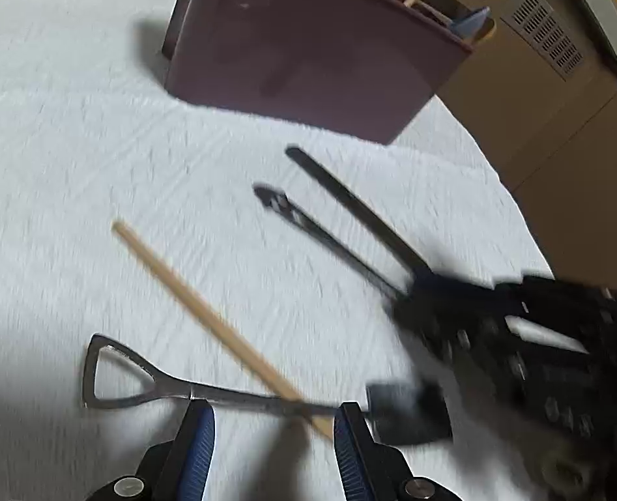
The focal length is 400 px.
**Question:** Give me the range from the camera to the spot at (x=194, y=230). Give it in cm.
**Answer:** Depth: 16.5 cm.

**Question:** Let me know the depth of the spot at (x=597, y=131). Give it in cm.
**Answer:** Looks like 65.1 cm.

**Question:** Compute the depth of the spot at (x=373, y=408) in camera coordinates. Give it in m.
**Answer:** 0.155 m.

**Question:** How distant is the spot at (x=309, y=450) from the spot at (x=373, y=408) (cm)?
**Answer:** About 3.6 cm.

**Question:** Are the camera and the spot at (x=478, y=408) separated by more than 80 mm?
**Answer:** Yes.

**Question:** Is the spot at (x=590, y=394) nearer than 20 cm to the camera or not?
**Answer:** Yes.

